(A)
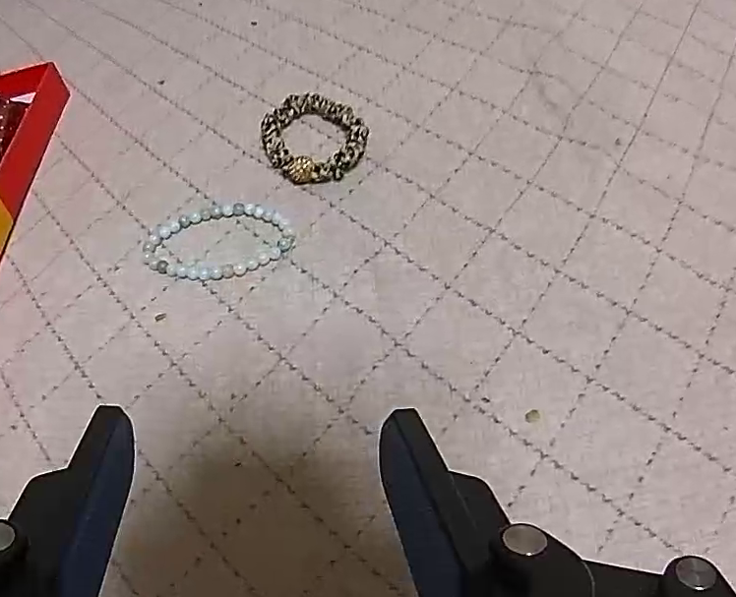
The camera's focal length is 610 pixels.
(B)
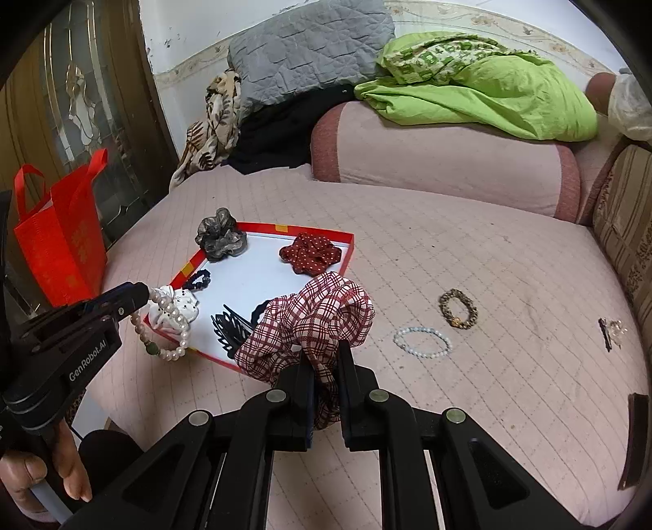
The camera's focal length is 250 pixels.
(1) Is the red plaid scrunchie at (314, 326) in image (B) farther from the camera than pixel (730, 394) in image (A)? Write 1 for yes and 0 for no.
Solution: 0
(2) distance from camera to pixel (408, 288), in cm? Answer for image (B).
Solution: 34.9 cm
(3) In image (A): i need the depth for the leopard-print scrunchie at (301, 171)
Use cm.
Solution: 28.5 cm
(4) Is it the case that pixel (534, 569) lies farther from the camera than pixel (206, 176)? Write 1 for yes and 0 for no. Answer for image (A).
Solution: 0
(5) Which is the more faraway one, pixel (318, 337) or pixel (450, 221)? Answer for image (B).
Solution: pixel (450, 221)
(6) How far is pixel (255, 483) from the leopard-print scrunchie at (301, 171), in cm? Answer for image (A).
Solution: 15.0 cm
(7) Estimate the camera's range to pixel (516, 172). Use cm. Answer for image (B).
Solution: 43.5 cm
